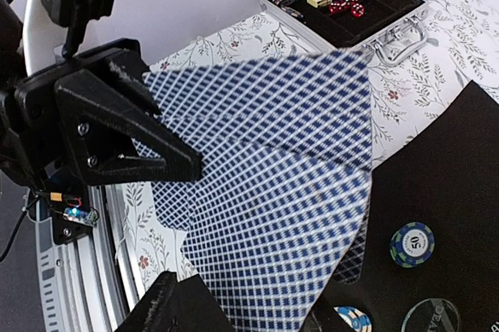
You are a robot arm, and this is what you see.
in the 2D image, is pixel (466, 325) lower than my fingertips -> yes
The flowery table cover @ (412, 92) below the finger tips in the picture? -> no
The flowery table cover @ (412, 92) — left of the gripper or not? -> no
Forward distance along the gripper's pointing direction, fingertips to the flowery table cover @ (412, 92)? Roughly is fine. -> approx. 25 cm
